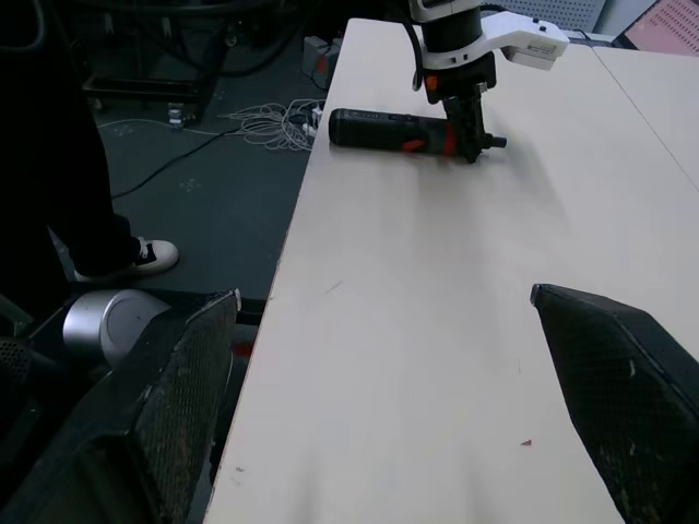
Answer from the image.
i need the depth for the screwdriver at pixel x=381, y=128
40.8 centimetres.
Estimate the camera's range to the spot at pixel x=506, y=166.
41.3 centimetres.
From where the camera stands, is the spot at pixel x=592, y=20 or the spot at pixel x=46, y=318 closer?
The spot at pixel x=46, y=318.
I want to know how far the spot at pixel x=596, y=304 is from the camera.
8.1 centimetres.
